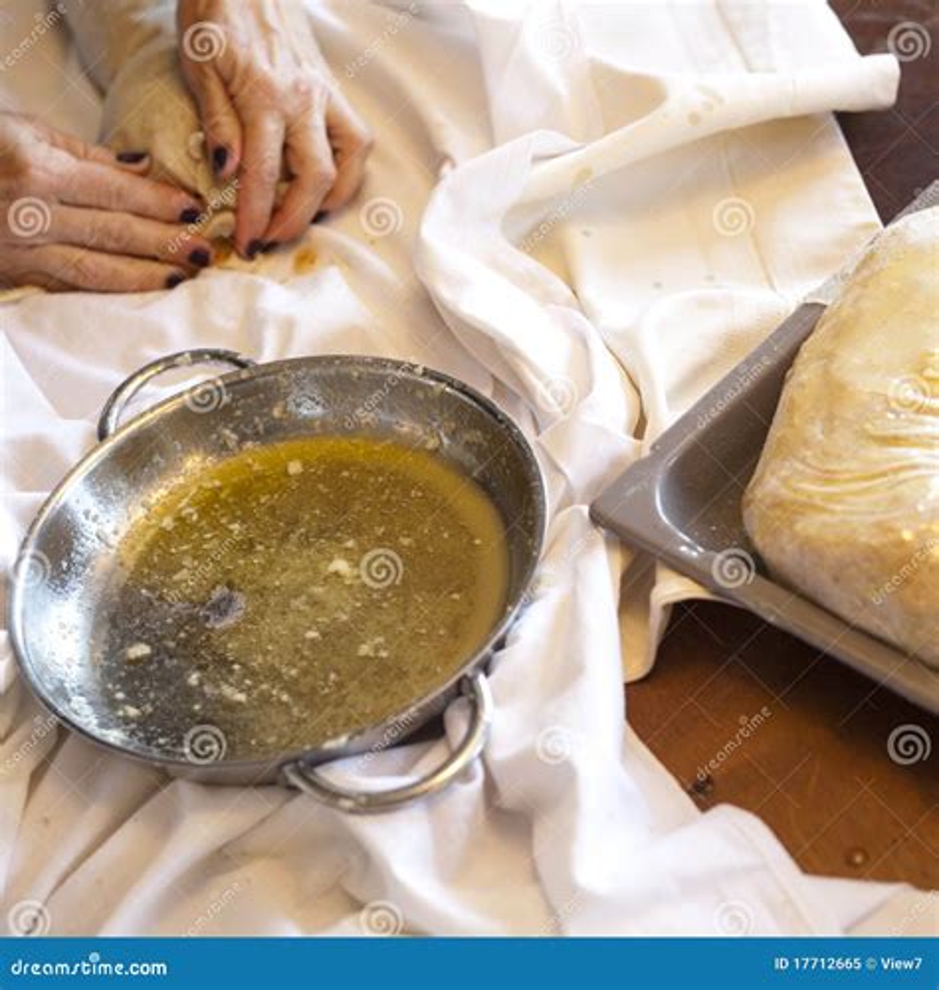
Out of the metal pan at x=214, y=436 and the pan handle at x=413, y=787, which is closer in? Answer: The pan handle
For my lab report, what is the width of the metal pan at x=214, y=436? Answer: 0.219 m
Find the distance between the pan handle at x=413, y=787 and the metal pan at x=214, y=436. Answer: 0.204 m
